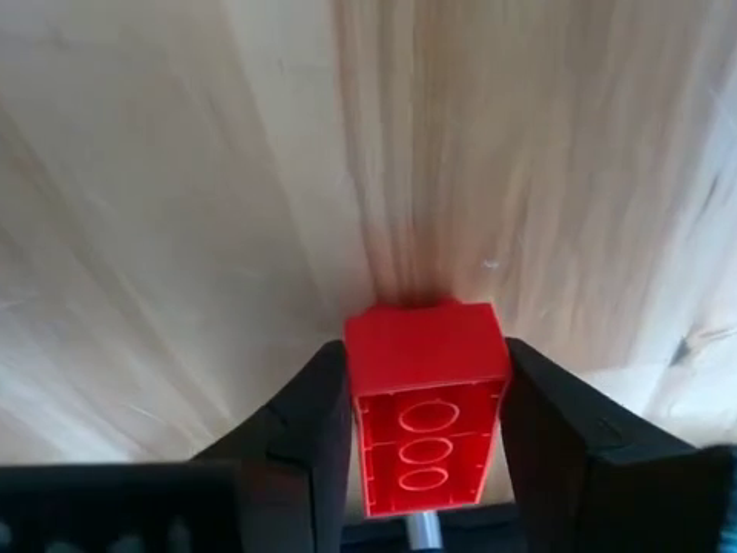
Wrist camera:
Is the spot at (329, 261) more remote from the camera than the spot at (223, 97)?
yep

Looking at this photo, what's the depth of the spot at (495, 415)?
9.9 cm

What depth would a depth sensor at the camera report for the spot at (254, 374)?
12.8 cm

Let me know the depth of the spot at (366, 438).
10.3 cm

